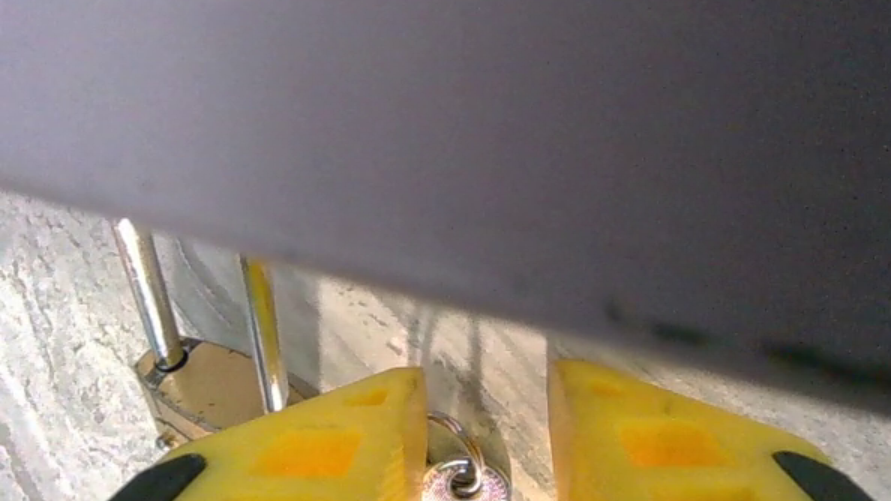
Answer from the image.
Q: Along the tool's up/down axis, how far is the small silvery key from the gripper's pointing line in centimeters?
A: Down 2.2 cm
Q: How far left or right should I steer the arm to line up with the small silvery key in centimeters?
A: Left 0.4 cm
